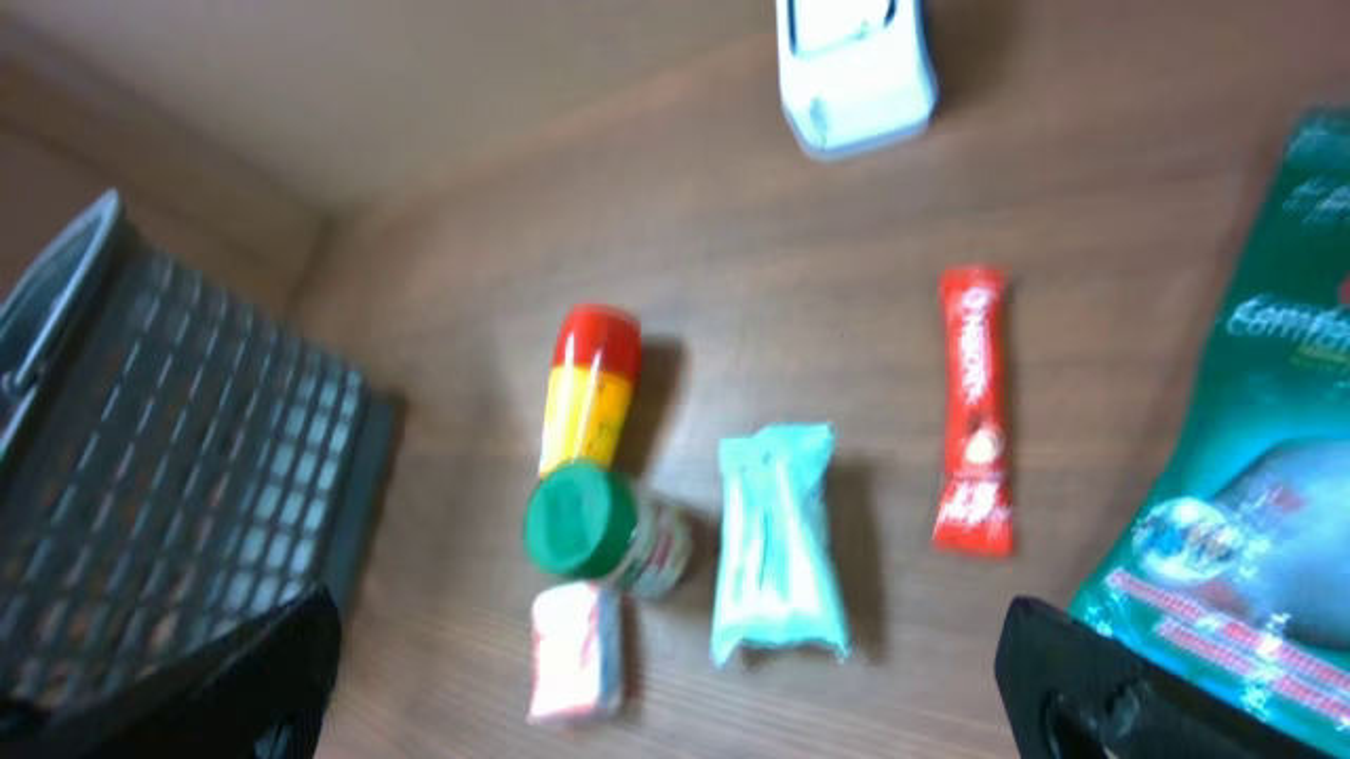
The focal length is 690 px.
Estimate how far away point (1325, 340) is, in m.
0.27
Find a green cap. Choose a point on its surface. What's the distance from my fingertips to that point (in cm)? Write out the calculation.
Where the fingertips would meet: pixel (667, 628), depth ≈ 9.5 cm
Green cap: pixel (583, 509), depth ≈ 37.0 cm
Forward = object depth − fingertip depth = 37.0 − 9.5 = 27.5 cm
Right of the fingertips ≈ -4.6 cm
Down from the fingertips ≈ 3.7 cm
Straight-line distance = √(forward² + right² + down²) = √(27.5² + (-4.6)² + 3.7²) = 28.1 cm
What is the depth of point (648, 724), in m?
0.39
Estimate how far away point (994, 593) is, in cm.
31.4
